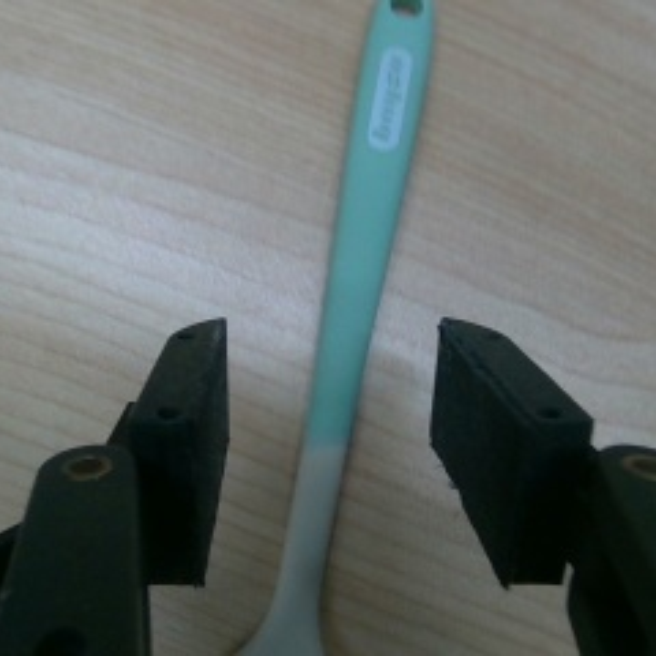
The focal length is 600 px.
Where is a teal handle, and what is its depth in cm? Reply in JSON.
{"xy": [397, 47], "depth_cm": 13.7}
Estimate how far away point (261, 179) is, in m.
0.14
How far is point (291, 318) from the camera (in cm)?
13.4
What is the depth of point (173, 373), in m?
0.08
